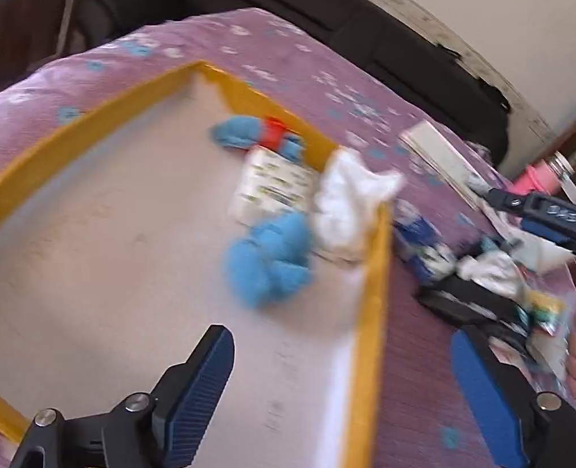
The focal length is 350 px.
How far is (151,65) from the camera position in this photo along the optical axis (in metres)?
0.318

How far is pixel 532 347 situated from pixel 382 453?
252mm

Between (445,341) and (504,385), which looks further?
(445,341)

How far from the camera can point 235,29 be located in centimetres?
49.1

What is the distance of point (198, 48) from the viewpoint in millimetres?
391

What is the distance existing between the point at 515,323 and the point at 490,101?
1599 millimetres

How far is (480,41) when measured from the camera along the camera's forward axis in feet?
4.587

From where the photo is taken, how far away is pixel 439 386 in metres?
0.255

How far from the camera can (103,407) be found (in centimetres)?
13.6

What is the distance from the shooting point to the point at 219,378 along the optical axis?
10.1 centimetres

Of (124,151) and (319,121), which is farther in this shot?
(319,121)

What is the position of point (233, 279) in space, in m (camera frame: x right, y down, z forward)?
(-0.035, 0.029, 0.221)

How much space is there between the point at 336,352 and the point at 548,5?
6.594ft

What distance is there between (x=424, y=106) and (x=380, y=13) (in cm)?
49.1

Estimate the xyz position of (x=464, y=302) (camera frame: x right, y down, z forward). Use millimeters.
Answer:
(164, 66, 295)

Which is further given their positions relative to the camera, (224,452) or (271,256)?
(271,256)

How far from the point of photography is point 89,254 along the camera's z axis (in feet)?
0.594

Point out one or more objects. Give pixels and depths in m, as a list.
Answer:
- white crumpled cloth (351, 201): 0.291 m
- light blue fluffy cloth (268, 261): 0.207 m
- shallow yellow-rimmed tray (374, 309): 0.223 m
- printed tissue pack (274, 187): 0.266 m
